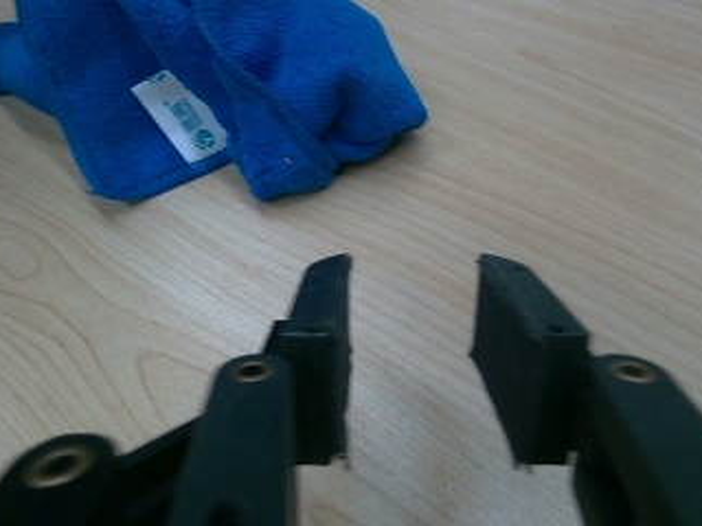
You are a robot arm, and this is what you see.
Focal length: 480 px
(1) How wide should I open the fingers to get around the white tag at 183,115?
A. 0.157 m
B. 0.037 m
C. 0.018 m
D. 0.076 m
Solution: C
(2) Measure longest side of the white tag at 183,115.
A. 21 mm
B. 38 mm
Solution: B
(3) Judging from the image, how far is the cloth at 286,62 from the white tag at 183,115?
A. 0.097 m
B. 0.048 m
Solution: B
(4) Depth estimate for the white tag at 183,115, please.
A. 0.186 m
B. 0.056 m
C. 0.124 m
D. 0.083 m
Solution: A
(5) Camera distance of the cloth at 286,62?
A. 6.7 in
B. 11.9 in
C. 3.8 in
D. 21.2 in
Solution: A
